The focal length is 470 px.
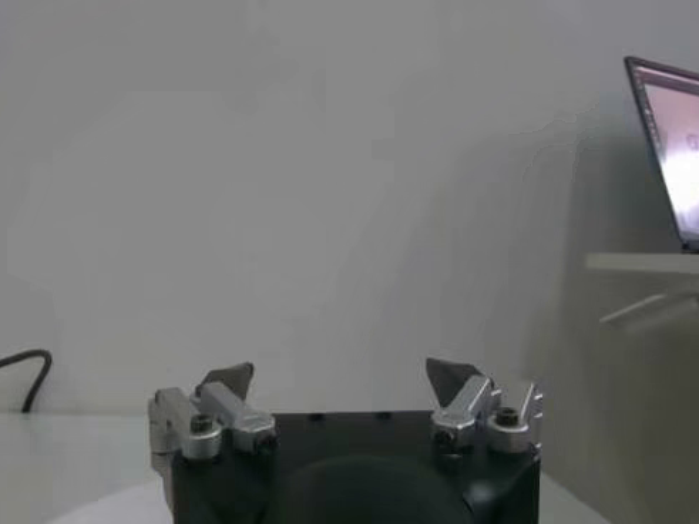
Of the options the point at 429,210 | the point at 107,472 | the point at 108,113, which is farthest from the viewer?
the point at 429,210

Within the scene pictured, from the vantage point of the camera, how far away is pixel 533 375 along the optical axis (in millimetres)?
626

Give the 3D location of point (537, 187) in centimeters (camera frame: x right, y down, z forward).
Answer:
(24.4, -9.7, 62.2)

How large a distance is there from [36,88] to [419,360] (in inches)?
20.39

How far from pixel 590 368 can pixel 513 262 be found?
0.189 m

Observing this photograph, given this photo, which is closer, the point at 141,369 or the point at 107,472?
the point at 107,472

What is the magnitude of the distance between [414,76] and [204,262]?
332 mm

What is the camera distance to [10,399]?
46.9 centimetres

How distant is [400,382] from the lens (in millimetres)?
579

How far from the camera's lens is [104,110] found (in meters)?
0.481

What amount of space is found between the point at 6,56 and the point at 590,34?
2.274 feet

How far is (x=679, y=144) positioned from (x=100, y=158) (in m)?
0.648

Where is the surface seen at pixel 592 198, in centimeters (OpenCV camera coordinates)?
(32.8, -8.5, 64.5)

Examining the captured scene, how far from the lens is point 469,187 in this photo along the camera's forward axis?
0.594 meters

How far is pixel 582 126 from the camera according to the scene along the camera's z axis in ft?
2.090

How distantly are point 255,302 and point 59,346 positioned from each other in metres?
0.212

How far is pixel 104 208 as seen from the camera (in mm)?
486

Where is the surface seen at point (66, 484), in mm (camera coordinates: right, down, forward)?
(-219, 172, 347)

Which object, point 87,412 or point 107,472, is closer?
point 107,472

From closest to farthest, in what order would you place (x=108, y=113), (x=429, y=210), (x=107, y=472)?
(x=107, y=472), (x=108, y=113), (x=429, y=210)

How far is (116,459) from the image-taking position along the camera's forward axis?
396mm

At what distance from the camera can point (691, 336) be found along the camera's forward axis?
2.244ft
